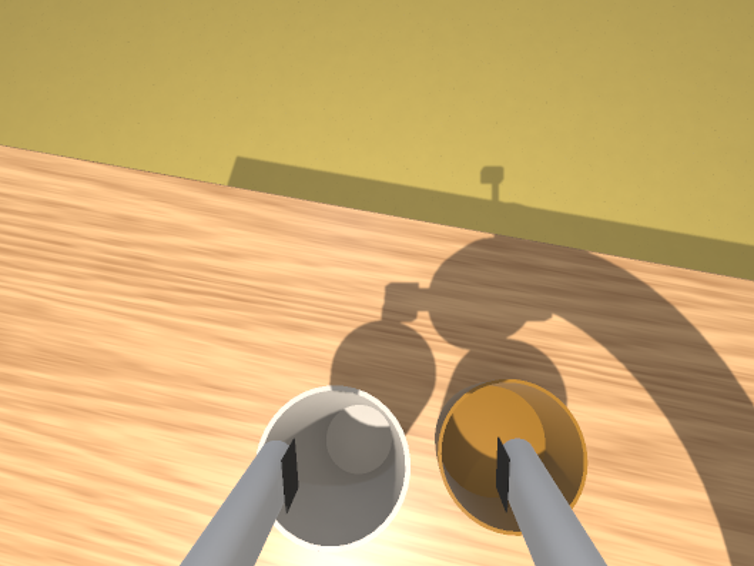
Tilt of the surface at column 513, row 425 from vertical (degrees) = 90
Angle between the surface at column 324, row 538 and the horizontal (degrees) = 82
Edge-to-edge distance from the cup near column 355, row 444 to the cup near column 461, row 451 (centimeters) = 2
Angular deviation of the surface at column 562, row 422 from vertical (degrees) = 1
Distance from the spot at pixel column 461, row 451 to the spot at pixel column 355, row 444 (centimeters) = 9
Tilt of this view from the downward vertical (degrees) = 17
